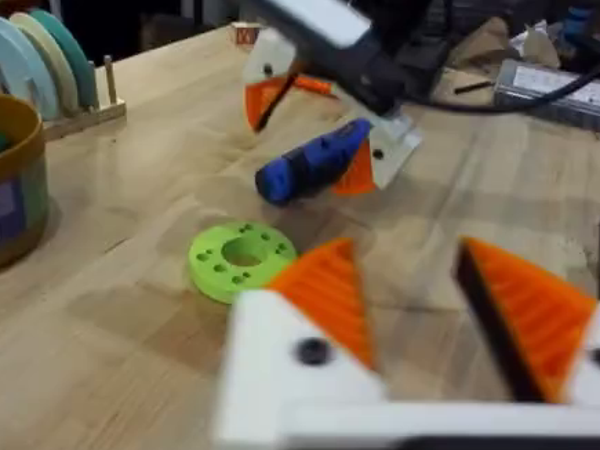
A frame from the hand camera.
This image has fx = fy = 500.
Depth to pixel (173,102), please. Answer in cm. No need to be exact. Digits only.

68

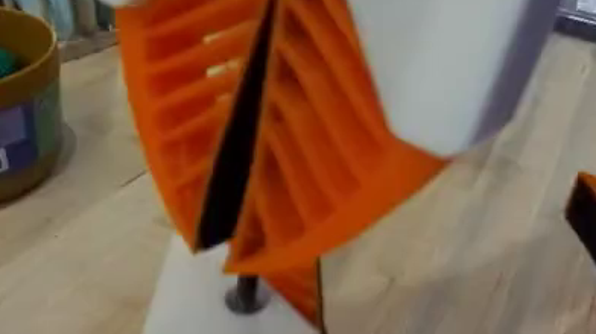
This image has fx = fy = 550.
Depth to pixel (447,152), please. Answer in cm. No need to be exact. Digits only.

10

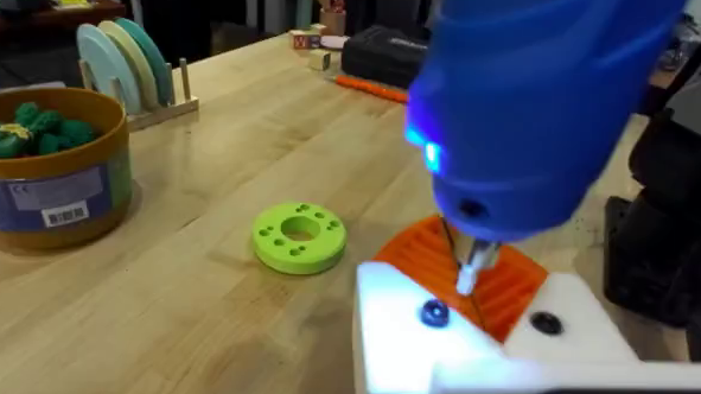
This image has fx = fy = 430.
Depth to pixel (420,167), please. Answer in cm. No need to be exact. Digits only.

57

